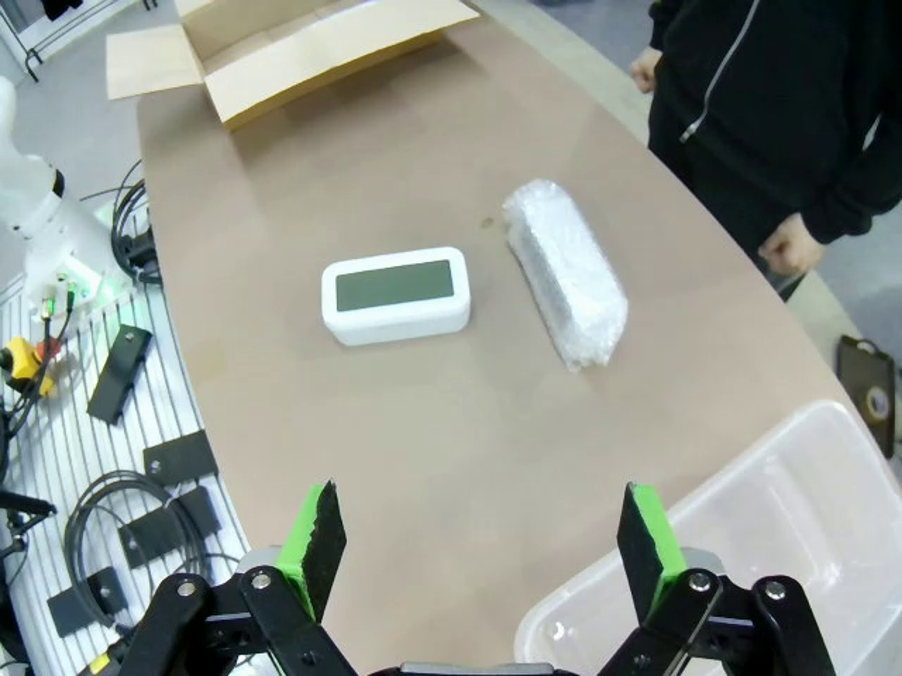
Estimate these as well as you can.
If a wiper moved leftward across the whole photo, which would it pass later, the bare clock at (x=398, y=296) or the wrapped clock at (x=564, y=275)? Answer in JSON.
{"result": "the bare clock"}
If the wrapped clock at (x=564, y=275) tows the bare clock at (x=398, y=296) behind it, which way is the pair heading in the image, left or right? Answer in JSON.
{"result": "right"}
